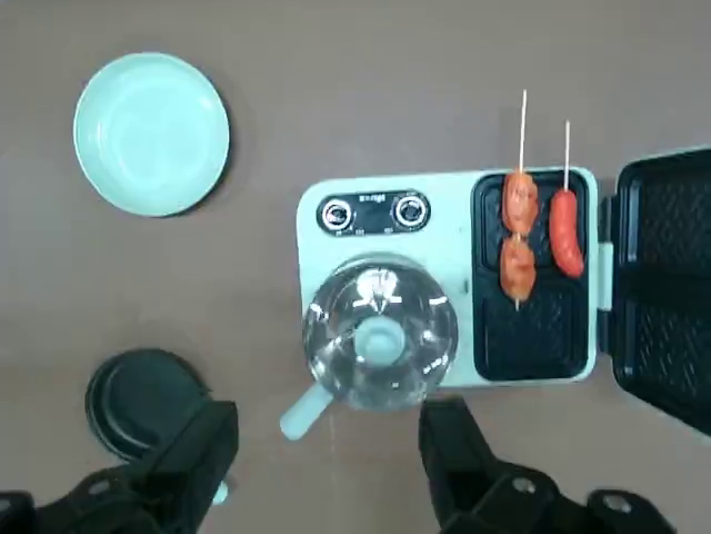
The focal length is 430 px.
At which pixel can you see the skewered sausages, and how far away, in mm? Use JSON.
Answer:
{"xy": [518, 267], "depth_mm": 487}

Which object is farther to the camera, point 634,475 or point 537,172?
point 634,475

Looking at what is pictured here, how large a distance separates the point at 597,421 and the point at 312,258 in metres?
0.447

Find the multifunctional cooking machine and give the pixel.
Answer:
[444,283]

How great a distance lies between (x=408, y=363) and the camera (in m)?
0.423

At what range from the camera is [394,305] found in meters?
0.423

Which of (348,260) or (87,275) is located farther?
(87,275)

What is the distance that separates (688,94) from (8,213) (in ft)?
2.944

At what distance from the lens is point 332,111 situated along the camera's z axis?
1.798 ft

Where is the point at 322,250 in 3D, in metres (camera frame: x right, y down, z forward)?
(-0.043, -0.025, 0.514)

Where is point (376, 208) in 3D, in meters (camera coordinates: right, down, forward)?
(0.020, -0.074, 0.504)

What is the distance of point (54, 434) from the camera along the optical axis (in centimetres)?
61.4

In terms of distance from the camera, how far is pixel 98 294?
0.586 m

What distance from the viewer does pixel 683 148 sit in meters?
0.539

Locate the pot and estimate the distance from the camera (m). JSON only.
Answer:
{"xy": [379, 334], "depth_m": 0.404}

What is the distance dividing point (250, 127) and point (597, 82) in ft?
1.449

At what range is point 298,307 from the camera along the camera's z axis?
0.580 metres

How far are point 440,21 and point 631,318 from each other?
0.417 metres

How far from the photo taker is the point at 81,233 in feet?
1.892

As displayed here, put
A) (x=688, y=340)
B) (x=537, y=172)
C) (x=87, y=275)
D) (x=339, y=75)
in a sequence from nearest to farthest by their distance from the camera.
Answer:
(x=688, y=340), (x=537, y=172), (x=339, y=75), (x=87, y=275)
